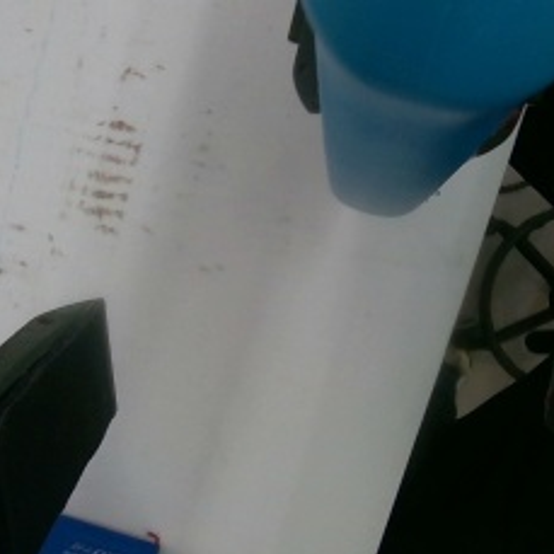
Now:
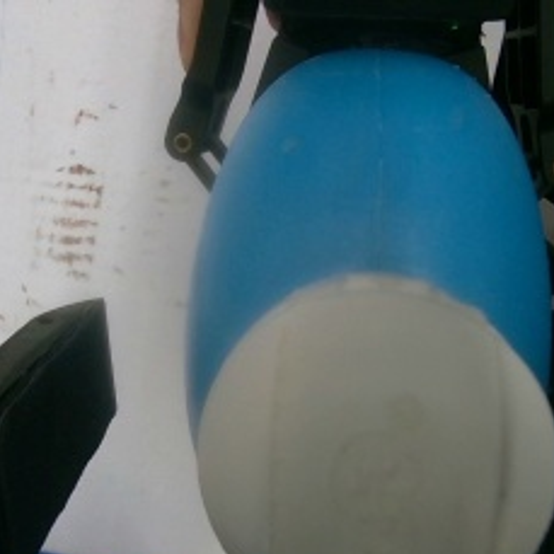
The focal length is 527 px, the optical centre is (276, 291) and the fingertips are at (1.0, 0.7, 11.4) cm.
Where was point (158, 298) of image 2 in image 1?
[184, 261]
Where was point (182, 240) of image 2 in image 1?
[215, 206]
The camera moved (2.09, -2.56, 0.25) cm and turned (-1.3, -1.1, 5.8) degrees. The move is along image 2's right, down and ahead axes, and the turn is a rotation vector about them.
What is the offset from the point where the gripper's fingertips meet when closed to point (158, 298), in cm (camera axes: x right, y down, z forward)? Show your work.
In image 1: (184, 261)
Lens distortion: small
Corrected for the turn = (184, 261) rotated by (1.3, 1.1, -5.8) degrees = (191, 258)
Parallax in y = 258 − 298 = -40 px
Pixels from centre = 258 − 291 = -33 px
Depth = (focal length × move down − pixels from centre × move ahead) ÷ parallax = (527 × (-2.56) − (-33) × 0.25) ÷ (-40) = (-1349.12 − (-8.25)) ÷ (-40) = -1340.87 ÷ (-40) = 33.5 cm
Right of the camera = (x − centre x) × depth ÷ focal length = (158 − 276) × 33.5 ÷ 527 = -7.5 cm
Down from the camera = (y − centre y) × depth ÷ focal length = (298 − 291) × 33.5 ÷ 527 = 0.4 cm
From the fingertips = (right, down, depth) − fingertips = (-7.5, 0.4, 33.5) − (1.0, 0.7, 11.4) = (-8.5, -0.3, 22.1) cm
Between the fingers? no
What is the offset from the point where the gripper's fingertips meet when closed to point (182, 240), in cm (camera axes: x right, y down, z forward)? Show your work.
In image 1: (215, 206)
Lens distortion: small
Corrected for the turn = (215, 206) rotated by (1.3, 1.1, -5.8) degrees = (216, 200)
Parallax in y = 200 − 240 = -40 px
Pixels from centre = 200 − 291 = -91 px
Depth = (focal length × move down − pixels from centre × move ahead) ÷ parallax = (527 × (-2.56) − (-91) × 0.25) ÷ (-40) = (-1349.12 − (-22.75)) ÷ (-40) = -1326.37 ÷ (-40) = 33.2 cm
Right of the camera = (x − centre x) × depth ÷ focal length = (182 − 276) × 33.2 ÷ 527 = -5.9 cm
Down from the camera = (y − centre y) × depth ÷ focal length = (240 − 291) × 33.2 ÷ 527 = -3.2 cm
From the fingertips = (right, down, depth) − fingertips = (-5.9, -3.2, 33.2) − (1.0, 0.7, 11.4) = (-6.9, -3.9, 21.8) cm
Between the fingers? no
